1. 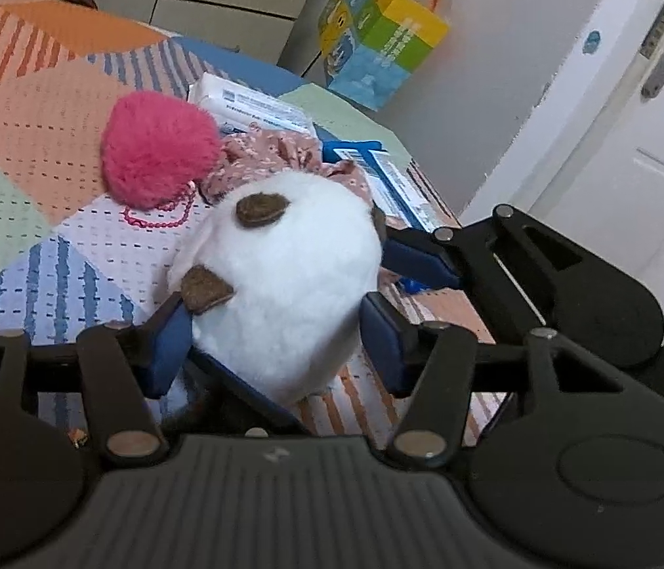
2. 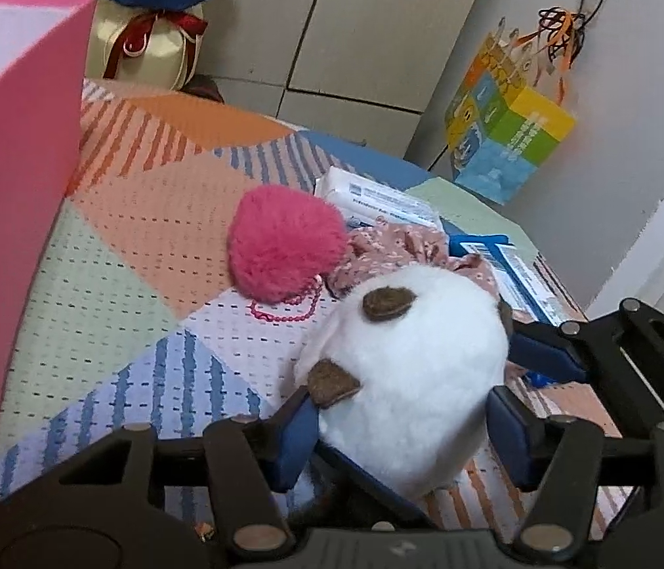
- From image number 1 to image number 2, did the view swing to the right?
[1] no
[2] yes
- 1
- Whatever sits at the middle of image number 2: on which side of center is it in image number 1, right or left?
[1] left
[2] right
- 1
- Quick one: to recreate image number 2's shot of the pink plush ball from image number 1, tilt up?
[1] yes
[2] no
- 1
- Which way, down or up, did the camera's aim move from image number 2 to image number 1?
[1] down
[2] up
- 1
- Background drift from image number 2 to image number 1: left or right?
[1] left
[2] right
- 1
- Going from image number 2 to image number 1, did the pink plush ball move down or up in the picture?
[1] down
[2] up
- 2
